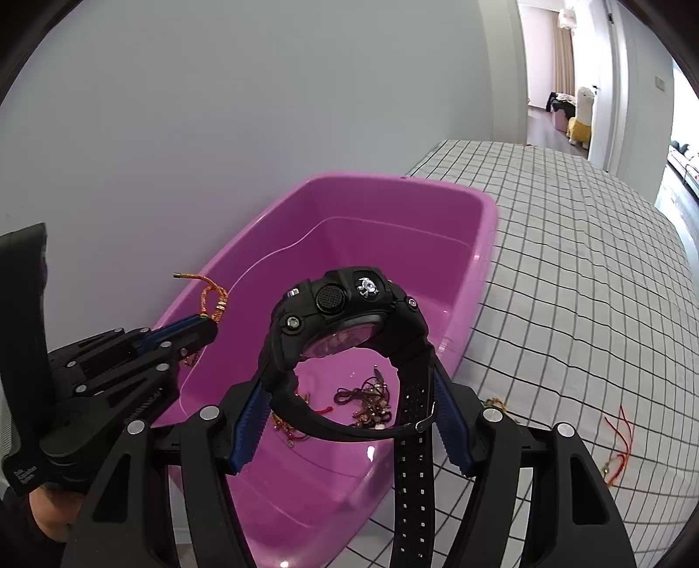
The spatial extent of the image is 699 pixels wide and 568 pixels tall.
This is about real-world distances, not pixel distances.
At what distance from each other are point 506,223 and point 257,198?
1.491ft

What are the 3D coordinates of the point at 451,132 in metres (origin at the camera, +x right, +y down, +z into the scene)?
(0.374, -0.614, 0.803)

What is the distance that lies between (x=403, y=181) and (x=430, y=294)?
163 mm

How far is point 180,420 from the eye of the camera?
218 millimetres

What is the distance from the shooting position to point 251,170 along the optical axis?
0.297 metres

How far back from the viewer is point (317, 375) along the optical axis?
0.344m

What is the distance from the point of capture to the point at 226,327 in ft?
0.917

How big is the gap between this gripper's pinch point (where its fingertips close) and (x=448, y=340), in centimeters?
5.9

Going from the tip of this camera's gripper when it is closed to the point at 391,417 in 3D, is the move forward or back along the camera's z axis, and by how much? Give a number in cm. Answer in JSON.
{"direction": "forward", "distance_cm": 15.4}

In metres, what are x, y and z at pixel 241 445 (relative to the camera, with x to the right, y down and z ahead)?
(-0.033, 0.045, 0.068)

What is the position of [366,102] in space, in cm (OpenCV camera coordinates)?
(3.0, -37.2, 41.2)

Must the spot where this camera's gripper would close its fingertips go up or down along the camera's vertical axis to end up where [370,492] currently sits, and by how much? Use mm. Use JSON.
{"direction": "down", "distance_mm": 57}

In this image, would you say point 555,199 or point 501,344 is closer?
point 501,344

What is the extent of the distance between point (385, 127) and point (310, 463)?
61.4 cm

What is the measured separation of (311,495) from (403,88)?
776mm

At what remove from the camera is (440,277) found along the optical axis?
33.1 cm

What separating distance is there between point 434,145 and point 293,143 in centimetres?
57.1

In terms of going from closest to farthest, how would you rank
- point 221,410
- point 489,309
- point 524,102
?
point 221,410
point 489,309
point 524,102

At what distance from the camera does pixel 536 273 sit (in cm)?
36.9

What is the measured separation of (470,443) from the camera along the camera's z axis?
6.6cm

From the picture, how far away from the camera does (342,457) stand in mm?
270

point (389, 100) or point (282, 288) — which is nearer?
point (282, 288)

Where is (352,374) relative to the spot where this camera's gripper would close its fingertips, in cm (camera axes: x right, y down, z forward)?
(0.2, 6.1, 20.6)

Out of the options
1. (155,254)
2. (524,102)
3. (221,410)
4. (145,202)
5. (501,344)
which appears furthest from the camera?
(524,102)

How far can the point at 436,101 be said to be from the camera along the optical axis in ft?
2.069

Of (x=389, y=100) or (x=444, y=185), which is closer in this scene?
(x=444, y=185)

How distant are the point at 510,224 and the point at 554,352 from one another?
0.919 ft
